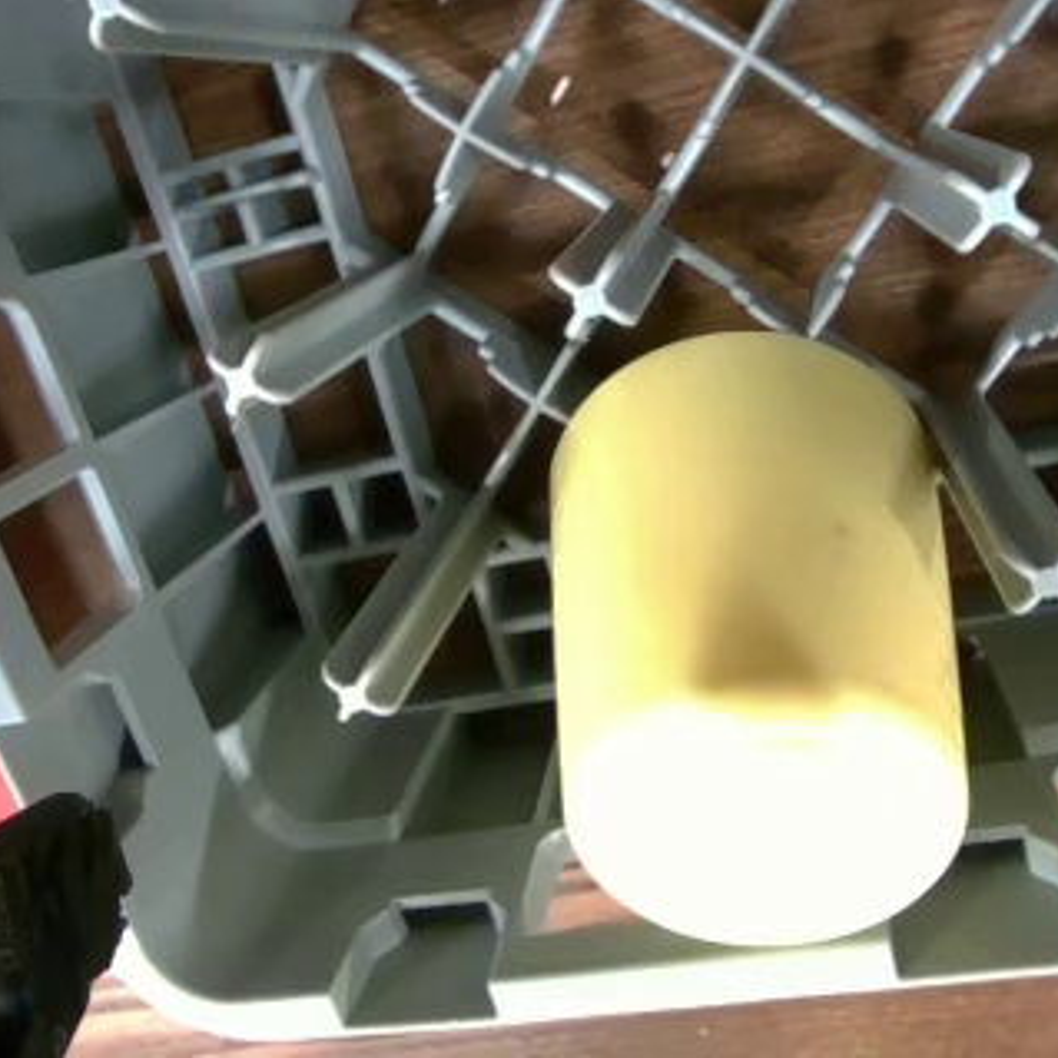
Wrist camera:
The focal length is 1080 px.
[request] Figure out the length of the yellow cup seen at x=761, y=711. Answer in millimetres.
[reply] The length of the yellow cup seen at x=761, y=711 is about 95 millimetres.
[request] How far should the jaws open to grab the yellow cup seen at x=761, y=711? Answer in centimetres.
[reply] The span of the yellow cup seen at x=761, y=711 from edge to edge is 6.1 centimetres.
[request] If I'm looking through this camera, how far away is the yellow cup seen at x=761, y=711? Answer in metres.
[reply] The yellow cup seen at x=761, y=711 lies at roughly 0.143 metres from the camera.
